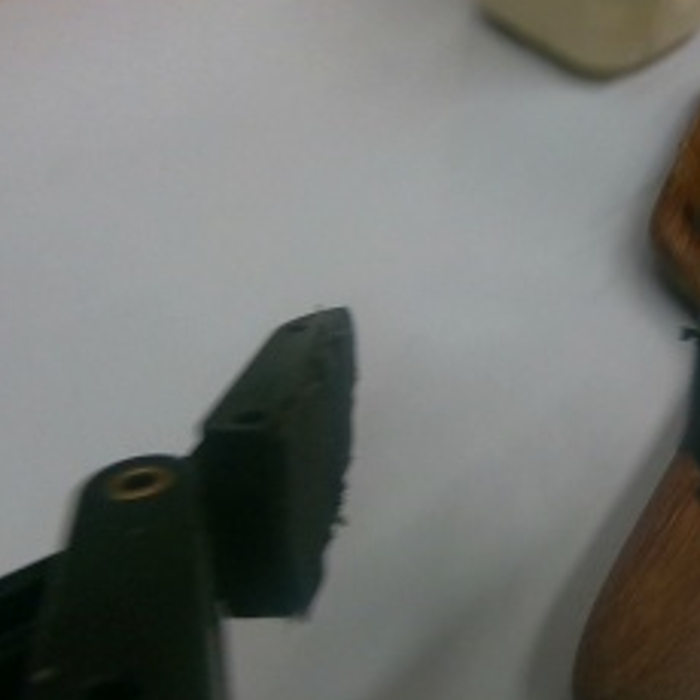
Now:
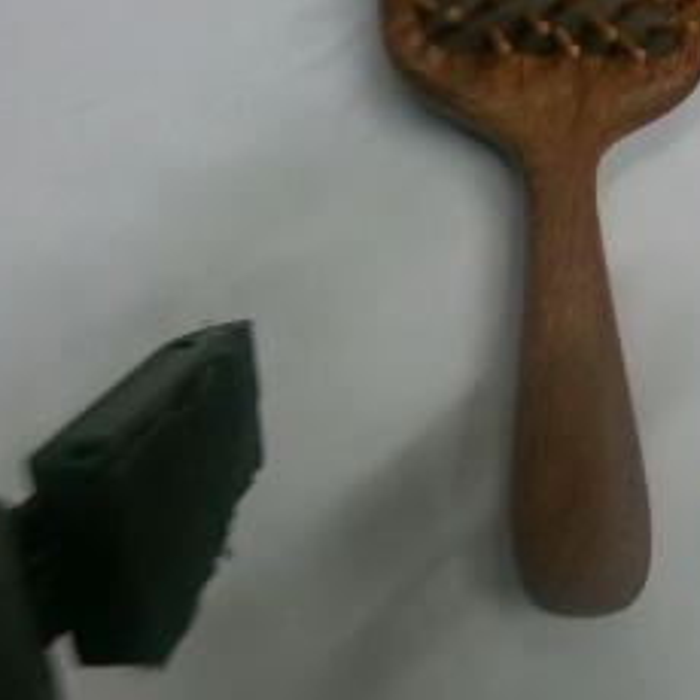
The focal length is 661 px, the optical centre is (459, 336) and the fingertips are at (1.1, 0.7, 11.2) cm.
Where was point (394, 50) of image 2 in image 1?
[655, 225]
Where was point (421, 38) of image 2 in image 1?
[682, 222]
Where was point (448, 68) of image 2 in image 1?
[695, 249]
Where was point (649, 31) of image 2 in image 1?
out of view
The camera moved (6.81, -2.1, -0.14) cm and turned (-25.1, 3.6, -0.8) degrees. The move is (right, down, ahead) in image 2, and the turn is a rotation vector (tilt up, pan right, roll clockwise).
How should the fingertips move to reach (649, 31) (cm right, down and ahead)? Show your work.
Same point in image 1: out of view, so can't triangulate
Depth by eye: about 15.2 cm
Right of the camera = (x - centre x) * depth / focal length = (649 - 459) * 15.2 / 661 = 4.4 cm
Down from the camera = (y - centre y) * depth / focal length = (31 - 336) * 15.2 / 661 = -7.0 cm
From the fingertips = (right, down, depth) - fingertips = (4.4, -7.0, 15.2) - (1.1, 0.7, 11.2) = (3.3, -7.7, 4.0) cm
Between the fingers? no
